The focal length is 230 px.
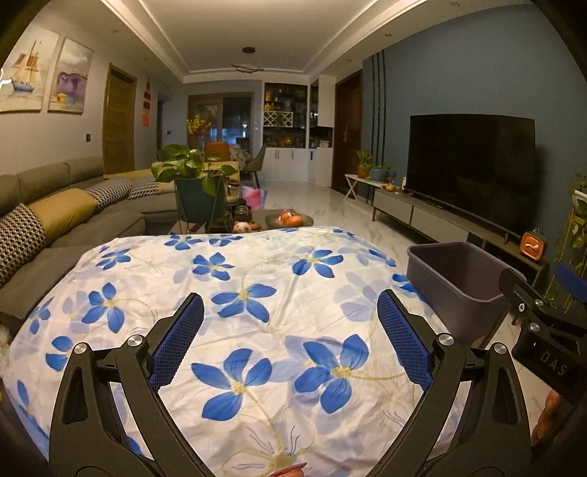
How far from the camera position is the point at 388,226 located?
2.33 metres

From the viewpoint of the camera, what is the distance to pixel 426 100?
1.76 metres

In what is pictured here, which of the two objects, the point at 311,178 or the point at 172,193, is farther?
the point at 311,178

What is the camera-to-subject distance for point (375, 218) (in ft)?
8.49

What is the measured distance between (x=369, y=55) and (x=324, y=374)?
3907mm

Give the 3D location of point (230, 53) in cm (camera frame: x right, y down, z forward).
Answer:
(-110.4, -323.2, 291.9)

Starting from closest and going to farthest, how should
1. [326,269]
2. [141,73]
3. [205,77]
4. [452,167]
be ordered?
[326,269], [452,167], [141,73], [205,77]

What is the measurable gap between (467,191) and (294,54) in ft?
12.05

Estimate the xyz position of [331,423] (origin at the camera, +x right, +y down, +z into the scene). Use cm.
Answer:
(3.7, 18.1, 15.4)

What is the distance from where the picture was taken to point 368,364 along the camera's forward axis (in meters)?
0.21

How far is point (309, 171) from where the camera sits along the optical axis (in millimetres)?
4923

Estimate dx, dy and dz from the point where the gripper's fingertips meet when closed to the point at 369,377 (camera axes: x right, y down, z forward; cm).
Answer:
(8.5, 12.1, 6.6)

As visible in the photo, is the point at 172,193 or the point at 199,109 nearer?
the point at 172,193

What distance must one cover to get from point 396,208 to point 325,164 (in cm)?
280.5

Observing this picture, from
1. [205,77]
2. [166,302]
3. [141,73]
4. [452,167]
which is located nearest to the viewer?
[166,302]

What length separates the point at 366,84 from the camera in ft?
9.27

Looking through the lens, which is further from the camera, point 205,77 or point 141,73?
point 205,77

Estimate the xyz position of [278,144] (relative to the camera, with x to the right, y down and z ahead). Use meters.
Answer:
(-0.319, -2.029, 4.805)

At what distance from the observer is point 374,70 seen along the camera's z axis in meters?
2.53

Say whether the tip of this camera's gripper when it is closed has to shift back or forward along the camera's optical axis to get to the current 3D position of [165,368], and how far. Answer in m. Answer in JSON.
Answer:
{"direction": "back", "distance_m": 0.069}

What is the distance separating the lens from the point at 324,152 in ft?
14.71

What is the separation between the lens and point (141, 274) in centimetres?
34.2

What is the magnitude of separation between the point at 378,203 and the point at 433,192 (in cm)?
67.1

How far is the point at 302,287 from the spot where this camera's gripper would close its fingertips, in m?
0.23

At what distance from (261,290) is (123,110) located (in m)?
3.61

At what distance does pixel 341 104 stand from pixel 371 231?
3050 mm

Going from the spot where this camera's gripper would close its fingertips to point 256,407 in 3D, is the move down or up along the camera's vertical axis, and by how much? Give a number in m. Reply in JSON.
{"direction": "down", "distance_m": 0.134}
